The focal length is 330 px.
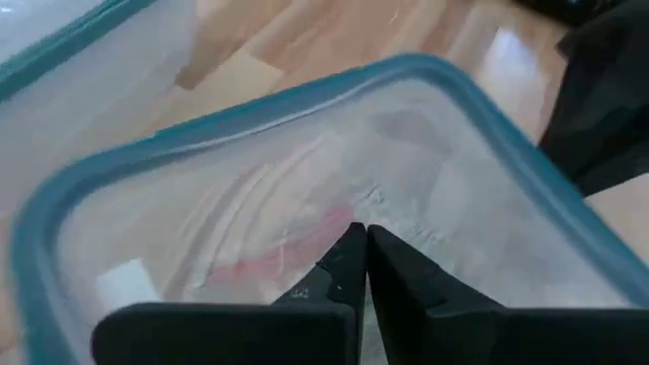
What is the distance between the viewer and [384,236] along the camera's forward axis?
93 millimetres

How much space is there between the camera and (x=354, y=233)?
3.85 inches

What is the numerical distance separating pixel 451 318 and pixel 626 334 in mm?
17

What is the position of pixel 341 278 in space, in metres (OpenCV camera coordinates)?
(0.003, 0.020, 0.070)

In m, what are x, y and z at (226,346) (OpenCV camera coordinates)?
(-0.012, 0.018, 0.038)

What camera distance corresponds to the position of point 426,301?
0.195ft

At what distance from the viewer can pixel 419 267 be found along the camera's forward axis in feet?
0.242

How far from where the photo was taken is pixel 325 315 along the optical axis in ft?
0.118

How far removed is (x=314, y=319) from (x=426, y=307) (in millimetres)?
29

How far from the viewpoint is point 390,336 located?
0.076 metres

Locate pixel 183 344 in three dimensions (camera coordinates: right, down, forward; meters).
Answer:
(-0.017, 0.018, 0.038)

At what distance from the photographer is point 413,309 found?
2.32 inches

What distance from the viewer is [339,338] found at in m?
0.040

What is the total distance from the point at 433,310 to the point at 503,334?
0.022 meters

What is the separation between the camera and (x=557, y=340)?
0.113ft
